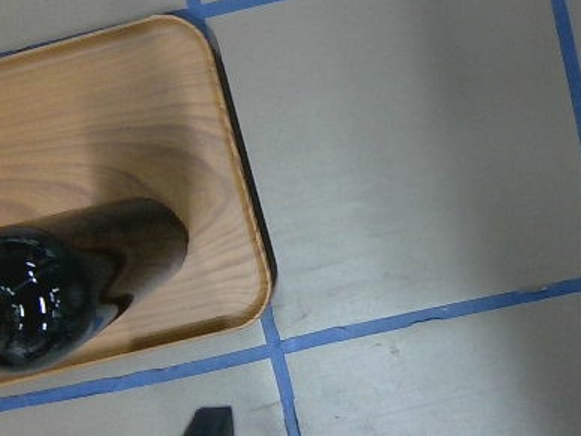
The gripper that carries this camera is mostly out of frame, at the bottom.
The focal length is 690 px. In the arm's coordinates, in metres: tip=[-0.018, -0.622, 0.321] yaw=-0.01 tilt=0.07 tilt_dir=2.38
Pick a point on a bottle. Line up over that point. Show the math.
Bottle: at (32, 288)
Where the gripper would land: (428, 227)
Gap right in the image ≈ -0.182 m
Gap up in the image ≈ -0.003 m
Image right, in the arm's axes = (cos(yaw), sin(yaw)) = (cos(-0.01), sin(-0.01)) = (1.000, -0.010)
Image up, in the arm's axes = (-sin(yaw), cos(yaw)) = (0.010, 1.000)
Move = gap right × image right + gap up × image up = -0.182 × (1.000, -0.010) + (-0.003) × (0.010, 1.000) = (-0.182, -0.001) m
Target = tip + move = (-0.018, -0.622) + (-0.182, -0.001) = (-0.200, -0.623) m
Length of the move = √((-0.182)² + (-0.001)²) = 0.182 m
Lined up already (within 0.02 m)? 0.182 ≥ 0.02, so no
